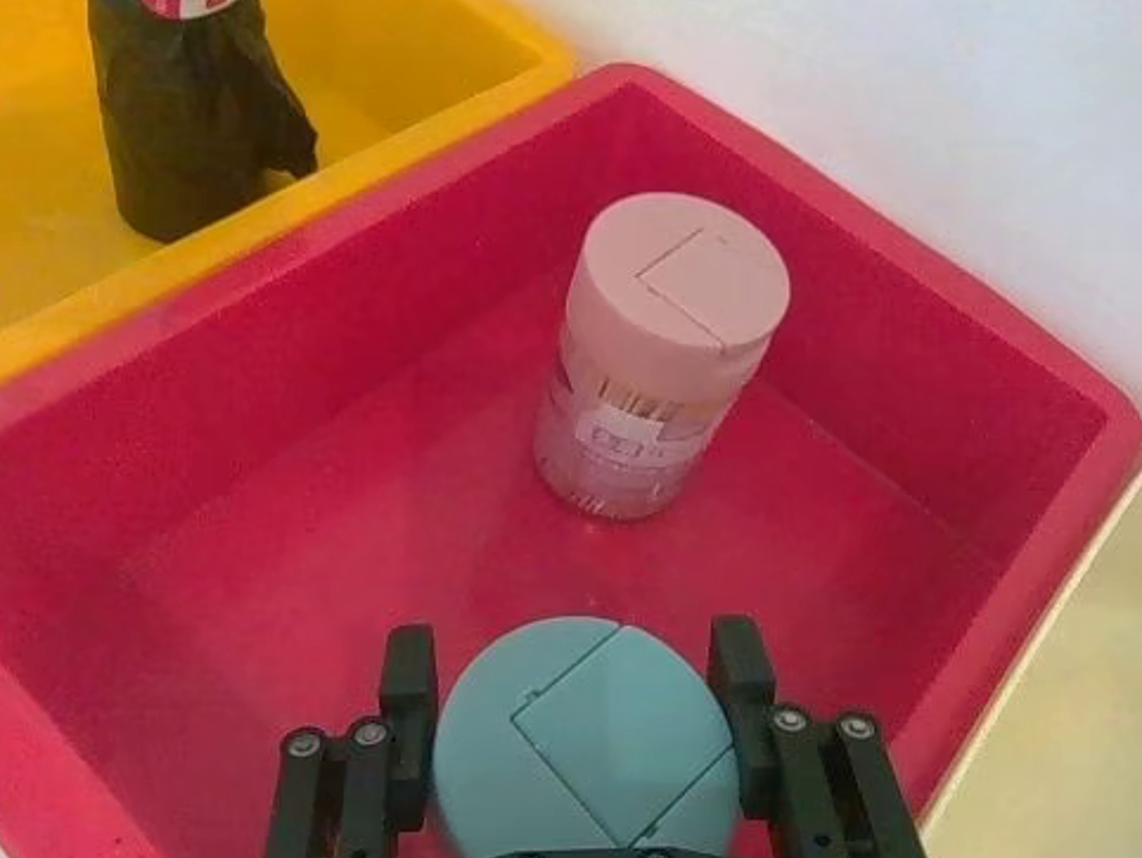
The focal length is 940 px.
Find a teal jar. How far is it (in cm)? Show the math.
Location: (581, 750)
Opposite edges: (436, 741), (727, 733)
Size in pixels = sqrt((727 - 436)^2 + (741 - 733)^2) = 291 px
Physical size: about 4.2 cm
Distance = focal length * physical size / size in pixels = 940 * 4.2 / 291 = 13.6 cm
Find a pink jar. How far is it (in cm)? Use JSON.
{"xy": [657, 354], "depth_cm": 20.5}
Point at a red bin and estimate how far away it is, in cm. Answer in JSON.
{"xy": [133, 506], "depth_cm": 22.1}
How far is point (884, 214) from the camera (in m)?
0.267
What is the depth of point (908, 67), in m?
0.243
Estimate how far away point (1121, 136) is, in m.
0.223
